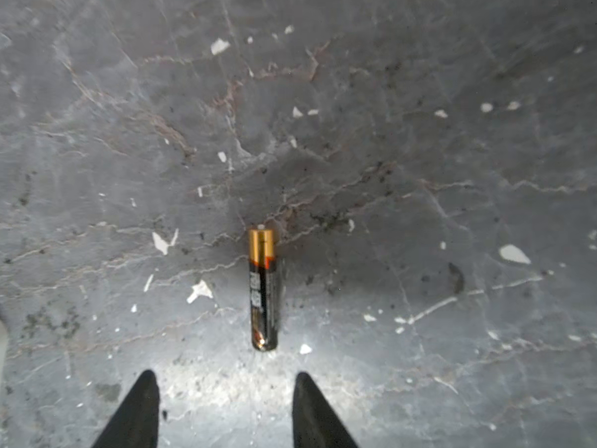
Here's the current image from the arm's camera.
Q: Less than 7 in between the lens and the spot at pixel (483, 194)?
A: Yes.
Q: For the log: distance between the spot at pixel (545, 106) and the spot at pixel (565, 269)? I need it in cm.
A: 5.1 cm or so.
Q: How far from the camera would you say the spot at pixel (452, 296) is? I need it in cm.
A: That's 13.4 cm.
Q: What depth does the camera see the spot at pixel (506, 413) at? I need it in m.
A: Around 0.141 m.
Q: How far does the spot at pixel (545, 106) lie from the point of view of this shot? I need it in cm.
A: Close to 12.4 cm.
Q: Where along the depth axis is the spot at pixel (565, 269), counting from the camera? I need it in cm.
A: It's 13.3 cm away.
